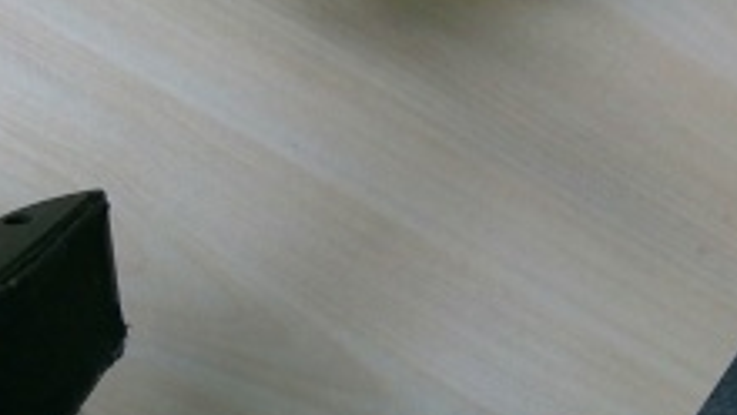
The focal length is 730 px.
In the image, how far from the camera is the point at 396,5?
0.641ft

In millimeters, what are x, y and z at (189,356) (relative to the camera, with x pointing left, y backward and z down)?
(52, -218, 43)

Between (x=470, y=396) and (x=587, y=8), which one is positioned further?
(x=470, y=396)

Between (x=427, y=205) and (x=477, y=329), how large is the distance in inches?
1.58

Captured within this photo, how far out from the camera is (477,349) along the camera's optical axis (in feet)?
0.709

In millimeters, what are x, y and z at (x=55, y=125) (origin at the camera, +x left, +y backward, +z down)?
(86, -204, -23)

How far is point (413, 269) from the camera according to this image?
211mm

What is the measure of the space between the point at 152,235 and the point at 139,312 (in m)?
0.023

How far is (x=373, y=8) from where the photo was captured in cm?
19.6

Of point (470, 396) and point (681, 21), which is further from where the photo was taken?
point (470, 396)

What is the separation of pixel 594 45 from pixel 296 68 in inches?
3.25

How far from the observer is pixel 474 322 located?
214 millimetres

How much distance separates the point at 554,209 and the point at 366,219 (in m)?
0.054

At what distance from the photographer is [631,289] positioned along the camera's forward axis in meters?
0.211

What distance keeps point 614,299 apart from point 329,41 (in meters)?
0.111

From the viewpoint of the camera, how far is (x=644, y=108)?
20.0cm

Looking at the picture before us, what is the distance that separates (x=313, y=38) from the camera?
7.78 inches

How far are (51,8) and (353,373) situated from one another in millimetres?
132

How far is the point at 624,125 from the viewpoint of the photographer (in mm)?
201

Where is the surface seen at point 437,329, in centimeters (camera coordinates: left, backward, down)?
(-2.0, -21.5, 3.6)
